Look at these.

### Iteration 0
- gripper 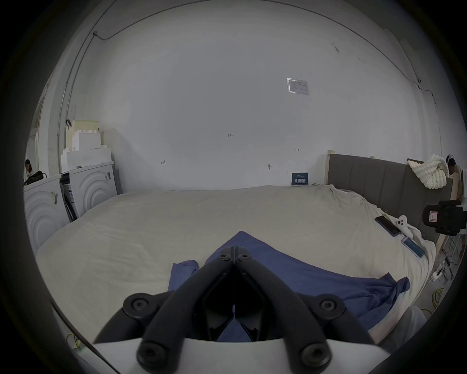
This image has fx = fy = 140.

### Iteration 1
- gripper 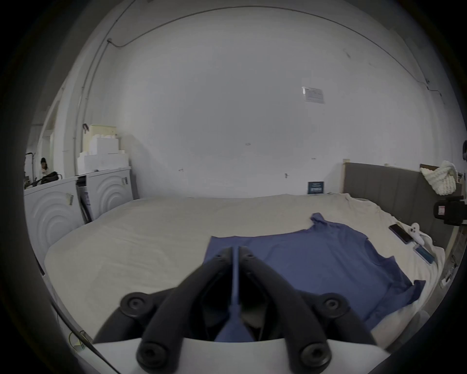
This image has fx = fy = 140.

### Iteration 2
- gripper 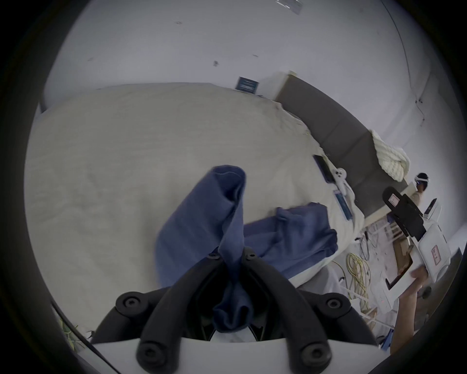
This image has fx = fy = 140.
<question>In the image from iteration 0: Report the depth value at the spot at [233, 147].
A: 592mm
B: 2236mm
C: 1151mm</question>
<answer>C: 1151mm</answer>
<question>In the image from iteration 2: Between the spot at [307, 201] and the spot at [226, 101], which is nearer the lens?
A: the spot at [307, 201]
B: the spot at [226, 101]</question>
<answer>A: the spot at [307, 201]</answer>
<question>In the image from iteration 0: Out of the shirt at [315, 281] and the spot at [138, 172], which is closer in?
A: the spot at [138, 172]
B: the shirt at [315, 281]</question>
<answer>B: the shirt at [315, 281]</answer>
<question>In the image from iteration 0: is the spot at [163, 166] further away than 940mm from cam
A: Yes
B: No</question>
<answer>A: Yes</answer>
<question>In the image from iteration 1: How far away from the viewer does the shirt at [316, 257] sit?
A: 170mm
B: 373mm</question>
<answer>B: 373mm</answer>
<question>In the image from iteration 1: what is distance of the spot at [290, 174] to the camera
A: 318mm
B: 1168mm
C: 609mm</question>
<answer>B: 1168mm</answer>
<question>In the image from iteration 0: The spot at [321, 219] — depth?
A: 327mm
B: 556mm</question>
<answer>B: 556mm</answer>
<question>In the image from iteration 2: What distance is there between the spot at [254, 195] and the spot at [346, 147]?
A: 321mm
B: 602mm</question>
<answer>B: 602mm</answer>
